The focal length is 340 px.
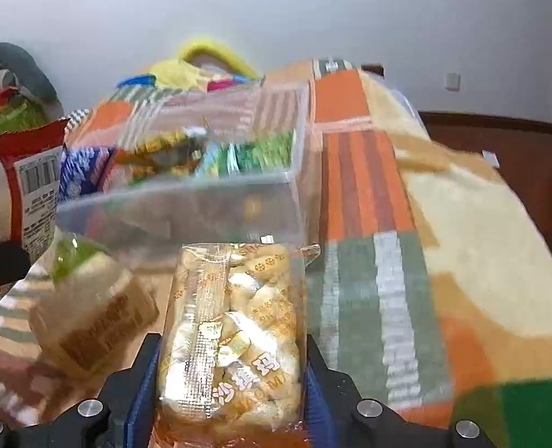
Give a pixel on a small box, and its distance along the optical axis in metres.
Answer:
(93, 315), 0.170 metres

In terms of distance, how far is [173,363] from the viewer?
3.68 inches

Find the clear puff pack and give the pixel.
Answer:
(236, 343)

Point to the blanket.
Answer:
(484, 249)

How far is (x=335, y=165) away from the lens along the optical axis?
29.2 centimetres

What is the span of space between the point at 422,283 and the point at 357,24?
1.570 m

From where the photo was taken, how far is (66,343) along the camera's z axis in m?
0.157

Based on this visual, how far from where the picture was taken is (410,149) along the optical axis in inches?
11.21

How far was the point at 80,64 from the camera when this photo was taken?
4.719ft

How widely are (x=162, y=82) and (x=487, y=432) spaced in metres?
0.945

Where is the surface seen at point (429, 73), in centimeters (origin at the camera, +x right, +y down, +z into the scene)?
(80.4, -77.7, 150.1)

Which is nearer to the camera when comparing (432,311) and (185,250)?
(185,250)

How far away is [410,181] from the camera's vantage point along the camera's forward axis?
0.251 meters

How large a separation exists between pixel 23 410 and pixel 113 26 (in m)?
1.736

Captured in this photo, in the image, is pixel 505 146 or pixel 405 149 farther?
pixel 505 146

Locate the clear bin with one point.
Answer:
(181, 205)

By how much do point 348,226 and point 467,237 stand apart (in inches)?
3.34

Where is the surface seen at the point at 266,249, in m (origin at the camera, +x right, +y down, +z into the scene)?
(-0.004, 0.010, 0.126)

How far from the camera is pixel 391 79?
1.541 meters

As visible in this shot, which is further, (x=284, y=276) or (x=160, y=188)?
(x=160, y=188)

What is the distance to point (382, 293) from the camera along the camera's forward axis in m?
0.180
